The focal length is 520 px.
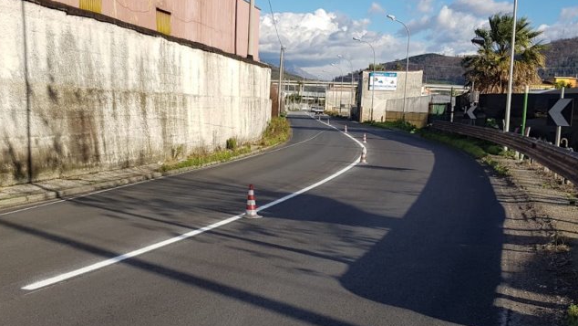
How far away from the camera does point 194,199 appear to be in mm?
10393

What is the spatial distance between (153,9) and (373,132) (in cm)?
2448

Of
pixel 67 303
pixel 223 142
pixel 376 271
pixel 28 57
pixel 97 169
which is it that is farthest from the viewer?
pixel 223 142

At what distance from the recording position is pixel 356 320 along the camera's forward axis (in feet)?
14.8

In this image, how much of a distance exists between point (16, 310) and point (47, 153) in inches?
306

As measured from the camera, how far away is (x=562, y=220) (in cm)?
849

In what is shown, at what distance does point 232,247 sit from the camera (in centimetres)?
678

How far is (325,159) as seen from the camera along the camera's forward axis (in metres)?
19.3

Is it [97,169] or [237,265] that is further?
[97,169]

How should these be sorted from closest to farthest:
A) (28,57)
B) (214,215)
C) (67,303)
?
(67,303) < (214,215) < (28,57)

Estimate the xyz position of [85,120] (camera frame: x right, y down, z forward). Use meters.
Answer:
(-4.94, -1.02, 12.72)

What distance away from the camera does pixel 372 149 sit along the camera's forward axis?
24470mm

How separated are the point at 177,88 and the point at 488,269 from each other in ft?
42.4

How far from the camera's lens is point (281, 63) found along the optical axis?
192ft

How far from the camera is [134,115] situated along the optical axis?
1472 centimetres

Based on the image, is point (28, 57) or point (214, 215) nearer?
point (214, 215)

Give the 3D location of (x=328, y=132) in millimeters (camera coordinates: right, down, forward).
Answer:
(2945, -2234, 38811)

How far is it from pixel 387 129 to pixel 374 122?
13714 mm

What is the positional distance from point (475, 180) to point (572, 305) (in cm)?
961

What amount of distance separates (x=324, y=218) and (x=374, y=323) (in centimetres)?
424

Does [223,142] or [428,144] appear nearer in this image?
[223,142]

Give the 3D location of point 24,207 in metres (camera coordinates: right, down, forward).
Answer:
(-4.69, 0.79, 9.30)

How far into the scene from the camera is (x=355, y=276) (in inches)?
226
